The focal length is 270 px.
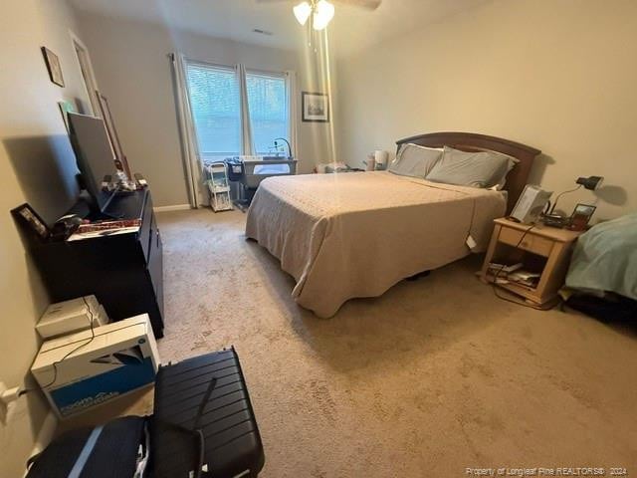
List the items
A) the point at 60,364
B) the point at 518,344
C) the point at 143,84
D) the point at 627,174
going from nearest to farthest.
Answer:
the point at 60,364 < the point at 518,344 < the point at 627,174 < the point at 143,84

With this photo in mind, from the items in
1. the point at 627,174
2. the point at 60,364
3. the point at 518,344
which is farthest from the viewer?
the point at 627,174

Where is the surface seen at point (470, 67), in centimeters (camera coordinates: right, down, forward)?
(152, -172, 267)

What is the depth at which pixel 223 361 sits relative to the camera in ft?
3.48

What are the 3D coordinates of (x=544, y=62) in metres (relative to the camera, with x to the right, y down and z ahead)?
(1.83, -1.43, 2.16)

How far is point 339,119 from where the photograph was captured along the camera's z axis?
4.75 m

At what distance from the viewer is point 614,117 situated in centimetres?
187

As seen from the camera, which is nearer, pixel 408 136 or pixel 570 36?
pixel 570 36

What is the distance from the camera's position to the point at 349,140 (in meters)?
4.63

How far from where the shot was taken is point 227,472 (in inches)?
29.5

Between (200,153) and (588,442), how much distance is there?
4551mm

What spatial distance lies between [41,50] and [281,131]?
3.05 m

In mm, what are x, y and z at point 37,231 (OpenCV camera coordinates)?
(-1255, -33, 1190)

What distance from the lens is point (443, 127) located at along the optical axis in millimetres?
3043

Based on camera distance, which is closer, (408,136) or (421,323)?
(421,323)

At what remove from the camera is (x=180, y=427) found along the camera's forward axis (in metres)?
0.81

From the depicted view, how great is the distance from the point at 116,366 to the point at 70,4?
12.2 feet

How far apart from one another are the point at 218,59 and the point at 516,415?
15.7 feet

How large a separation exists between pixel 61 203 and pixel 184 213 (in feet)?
7.26

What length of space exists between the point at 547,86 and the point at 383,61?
2117 mm

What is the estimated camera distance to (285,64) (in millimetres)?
4207

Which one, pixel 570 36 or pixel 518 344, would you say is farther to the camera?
pixel 570 36

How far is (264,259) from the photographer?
2.50 m
